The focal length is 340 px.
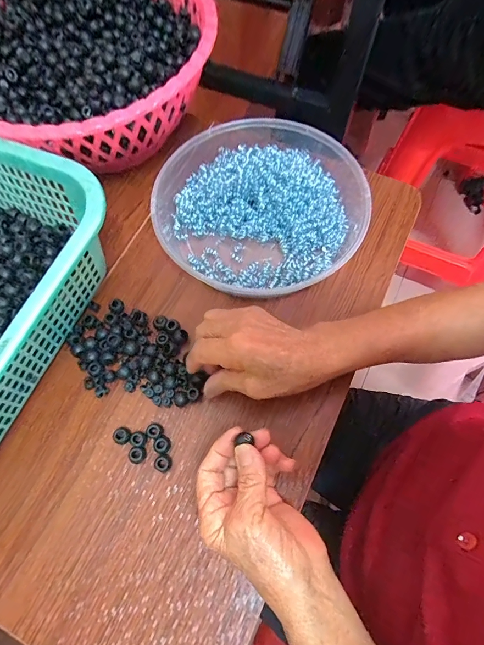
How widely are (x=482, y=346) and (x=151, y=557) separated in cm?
34.2

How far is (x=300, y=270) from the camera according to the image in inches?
14.87

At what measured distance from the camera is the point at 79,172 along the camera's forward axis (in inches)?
12.63

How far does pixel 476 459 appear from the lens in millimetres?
290

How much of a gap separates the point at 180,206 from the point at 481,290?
0.315m

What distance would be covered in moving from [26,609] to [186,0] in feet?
2.194

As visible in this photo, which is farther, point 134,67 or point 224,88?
point 224,88

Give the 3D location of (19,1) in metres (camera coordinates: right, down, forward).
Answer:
(-0.267, -0.379, 0.458)

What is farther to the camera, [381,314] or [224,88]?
[224,88]

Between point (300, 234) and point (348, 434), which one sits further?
point (348, 434)

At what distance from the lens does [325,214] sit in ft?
1.278

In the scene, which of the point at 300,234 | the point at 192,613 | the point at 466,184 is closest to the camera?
the point at 192,613

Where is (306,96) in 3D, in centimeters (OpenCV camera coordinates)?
(9.7, -33.2, 56.2)

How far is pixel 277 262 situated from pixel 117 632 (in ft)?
1.222

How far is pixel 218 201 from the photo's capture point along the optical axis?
1.324 feet

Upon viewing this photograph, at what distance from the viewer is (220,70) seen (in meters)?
0.570

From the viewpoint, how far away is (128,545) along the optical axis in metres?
0.279

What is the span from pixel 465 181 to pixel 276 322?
1.254 metres

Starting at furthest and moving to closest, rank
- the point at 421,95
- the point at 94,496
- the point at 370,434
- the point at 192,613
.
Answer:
the point at 421,95
the point at 370,434
the point at 94,496
the point at 192,613

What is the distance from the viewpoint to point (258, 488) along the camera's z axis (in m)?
0.233

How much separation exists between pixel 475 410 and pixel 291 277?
0.249 meters

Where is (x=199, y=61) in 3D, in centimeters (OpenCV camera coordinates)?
(-4.4, -26.6, 39.2)

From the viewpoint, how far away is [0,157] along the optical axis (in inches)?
13.73
